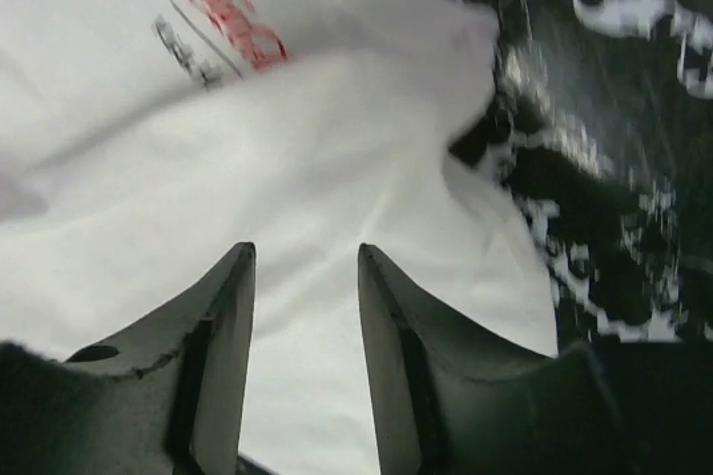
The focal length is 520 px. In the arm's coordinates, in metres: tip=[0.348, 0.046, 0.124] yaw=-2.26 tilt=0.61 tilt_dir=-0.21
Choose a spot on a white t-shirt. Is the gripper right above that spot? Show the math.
White t-shirt: at (150, 67)
Spot straight below the gripper: (379, 155)
Gap right in the image ~ -0.120 m
Gap up in the image ~ 0.039 m
Image right, in the arm's axes = (cos(yaw), sin(yaw)) = (cos(-2.26), sin(-2.26)) = (-0.636, -0.772)
Image up, in the arm's axes = (-sin(yaw), cos(yaw)) = (0.772, -0.636)
Move = gap right * image right + gap up * image up = -0.120 * (-0.636, -0.772) + 0.039 * (0.772, -0.636) = (0.106, 0.068) m
New position = tip + move = (0.348, 0.046) + (0.106, 0.068) = (0.454, 0.114) m
Length of the move = sqrt(0.106**2 + 0.068**2) = 0.126 m
Lined up (within 0.02 m)? 0.126 >= 0.02, so no
